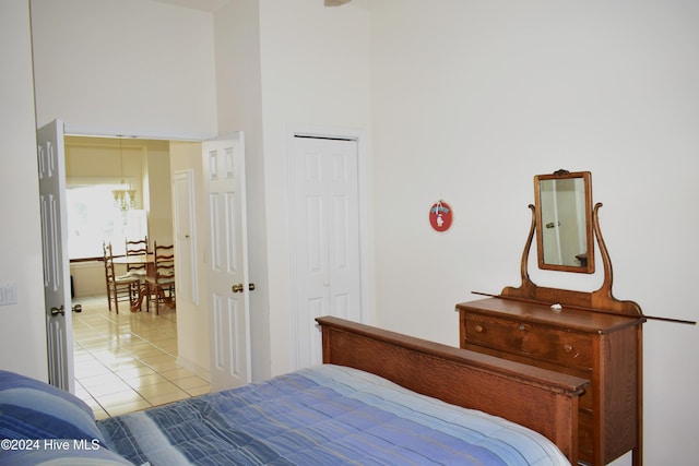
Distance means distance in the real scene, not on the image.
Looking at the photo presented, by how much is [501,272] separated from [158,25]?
307cm

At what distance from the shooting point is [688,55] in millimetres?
2537

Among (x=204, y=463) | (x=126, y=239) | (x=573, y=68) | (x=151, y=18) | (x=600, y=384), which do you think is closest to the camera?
(x=204, y=463)

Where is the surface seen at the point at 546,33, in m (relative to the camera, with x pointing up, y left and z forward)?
(1.17, -1.16, 3.14)

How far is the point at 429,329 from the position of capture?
4020 mm

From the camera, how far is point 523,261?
3.27m

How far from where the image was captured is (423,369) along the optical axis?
2307 millimetres

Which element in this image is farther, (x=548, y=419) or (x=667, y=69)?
(x=667, y=69)

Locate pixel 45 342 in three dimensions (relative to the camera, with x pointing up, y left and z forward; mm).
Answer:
(-594, 1653, 2904)

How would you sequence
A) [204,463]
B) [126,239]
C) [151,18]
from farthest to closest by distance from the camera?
[126,239]
[151,18]
[204,463]

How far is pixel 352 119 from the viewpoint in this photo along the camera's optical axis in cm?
435

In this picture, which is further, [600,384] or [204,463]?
[600,384]

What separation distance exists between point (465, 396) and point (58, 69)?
11.0ft

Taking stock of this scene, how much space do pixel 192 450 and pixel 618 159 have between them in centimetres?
247

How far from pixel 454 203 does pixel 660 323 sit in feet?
4.93

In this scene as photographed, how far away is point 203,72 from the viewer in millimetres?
4246

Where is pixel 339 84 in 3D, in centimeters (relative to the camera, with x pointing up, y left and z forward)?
(118, 8, 426)

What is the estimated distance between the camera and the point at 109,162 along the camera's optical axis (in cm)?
952

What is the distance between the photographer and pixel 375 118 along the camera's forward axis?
444cm

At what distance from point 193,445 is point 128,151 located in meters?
8.89

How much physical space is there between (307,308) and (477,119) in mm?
1884

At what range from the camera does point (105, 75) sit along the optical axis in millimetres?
3805
